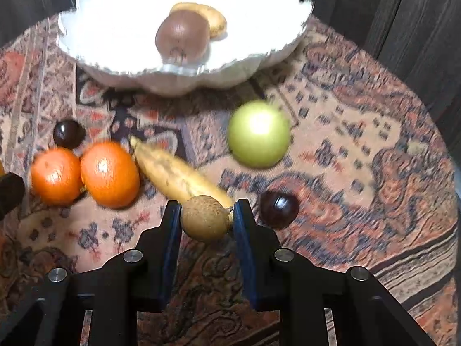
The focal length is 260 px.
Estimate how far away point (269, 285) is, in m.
0.066
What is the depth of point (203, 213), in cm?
11.0
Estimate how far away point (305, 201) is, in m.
0.176
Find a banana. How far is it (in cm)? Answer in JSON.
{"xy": [176, 176], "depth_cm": 16.3}
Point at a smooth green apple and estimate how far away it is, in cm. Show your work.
Location: (259, 132)
Edges: (259, 99), (259, 169)
Apparent size = 169 - 99 = 70 px
Real size ≈ 5.0 cm
Distance from the camera = focal length * real size / apparent size = 260 * 5.0 / 70 = 18.6 cm
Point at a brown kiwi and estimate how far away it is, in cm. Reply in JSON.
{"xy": [181, 36], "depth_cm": 22.5}
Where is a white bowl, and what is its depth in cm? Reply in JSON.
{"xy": [120, 54], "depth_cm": 27.1}
